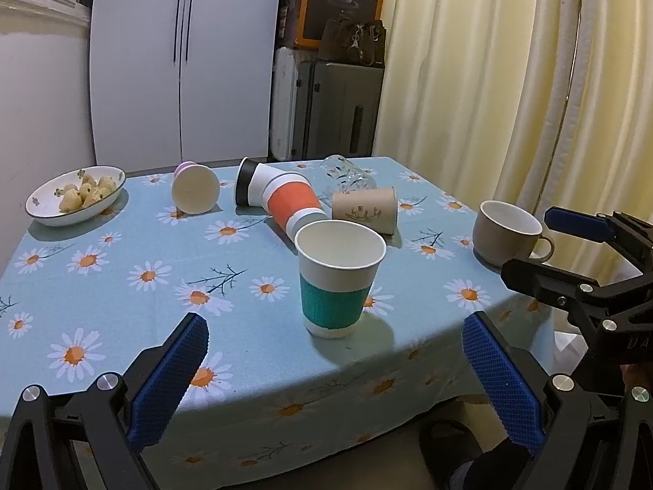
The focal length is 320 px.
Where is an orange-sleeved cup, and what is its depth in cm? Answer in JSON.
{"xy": [296, 206], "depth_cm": 39.1}
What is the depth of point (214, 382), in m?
0.224
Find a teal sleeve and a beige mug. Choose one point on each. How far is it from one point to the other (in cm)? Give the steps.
Teal sleeve: pixel (334, 307), depth ≈ 25.9 cm
Beige mug: pixel (509, 232), depth ≈ 37.1 cm
Difference across the image ≈ 23.3 cm
Depth difference = 37.1 - 25.9 = 11.2 cm
Straight-line distance = √(difference across the image² + depth difference²) = √(23.3² + 11.2²) = 25.9 cm
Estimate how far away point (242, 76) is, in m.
1.497
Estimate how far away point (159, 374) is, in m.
0.073
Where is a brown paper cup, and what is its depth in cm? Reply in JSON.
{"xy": [365, 209], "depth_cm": 42.4}
